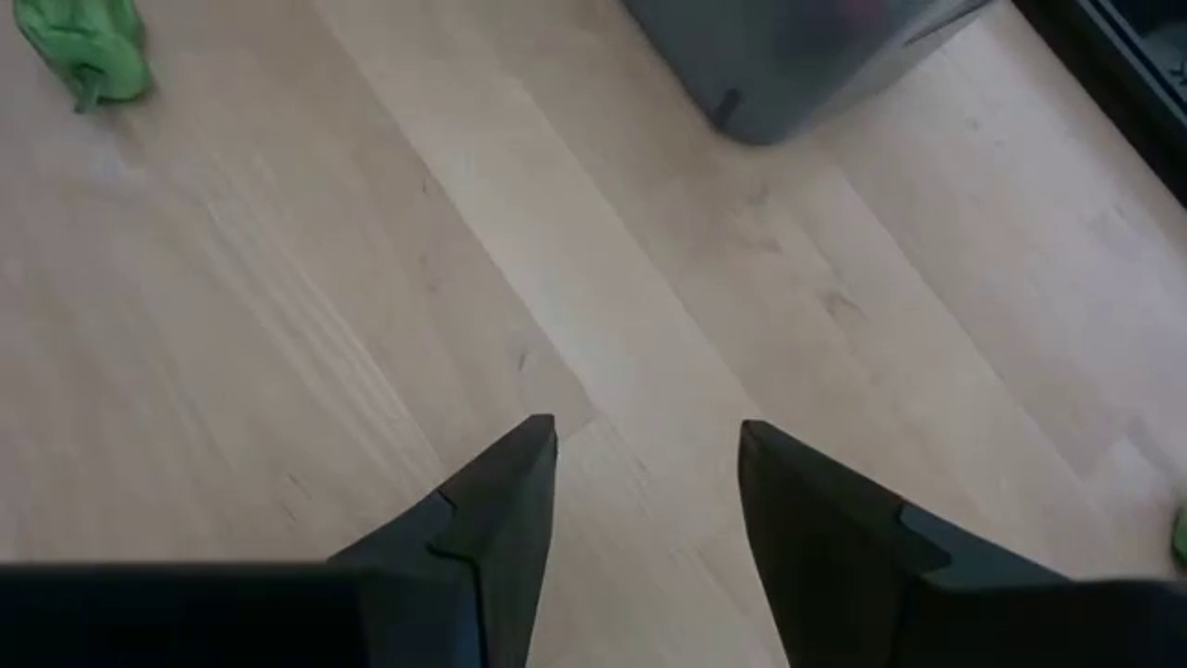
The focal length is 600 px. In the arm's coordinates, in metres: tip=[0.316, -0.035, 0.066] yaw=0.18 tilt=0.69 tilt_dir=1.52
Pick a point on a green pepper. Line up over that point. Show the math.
Green pepper: at (84, 34)
Where the gripper would land: (585, 472)
Error right in the picture ≈ -0.144 m
Error up in the picture ≈ 0.110 m
Picture right, in the arm's axes = (cos(yaw), sin(yaw)) = (cos(0.18), sin(0.18)) = (0.984, 0.179)
Picture up, in the arm's axes = (-sin(yaw), cos(yaw)) = (-0.179, 0.984)
Move = error right * picture right + error up * picture up = -0.144 * (0.984, 0.179) + 0.110 * (-0.179, 0.984) = (-0.161, 0.082) m
Goal = tip + move = (0.316, -0.035) + (-0.161, 0.082) = (0.155, 0.047) m
Distance to move = sqrt((-0.161)^2 + 0.082^2) = 0.181 m
Lined up before moving (within 0.02 m)? 0.181 >= 0.02, so no
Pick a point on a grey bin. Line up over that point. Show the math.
Grey bin: at (776, 62)
Where the gripper would land: (585, 472)
Error right in the picture ≈ 0.053 m
Error up in the picture ≈ 0.123 m
Picture right, in the arm's axes = (cos(yaw), sin(yaw)) = (cos(0.18), sin(0.18)) = (0.984, 0.179)
Picture up, in the arm's axes = (-sin(yaw), cos(yaw)) = (-0.179, 0.984)
Move = error right * picture right + error up * picture up = 0.053 * (0.984, 0.179) + 0.123 * (-0.179, 0.984) = (0.030, 0.131) m
Goal = tip + move = (0.316, -0.035) + (0.030, 0.131) = (0.346, 0.096) m
Distance to move = sqrt(0.030^2 + 0.131^2) = 0.134 m
Lined up before moving (within 0.02 m)? 0.134 >= 0.02, so no
